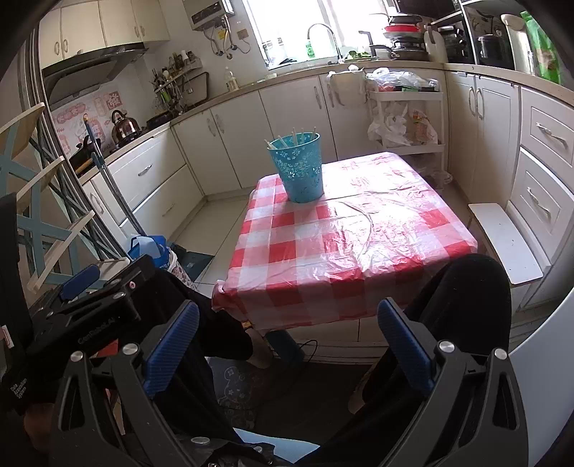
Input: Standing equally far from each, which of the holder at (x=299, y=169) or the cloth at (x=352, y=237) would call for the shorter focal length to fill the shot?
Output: the cloth
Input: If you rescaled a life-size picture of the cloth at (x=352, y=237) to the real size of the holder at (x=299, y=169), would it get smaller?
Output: yes
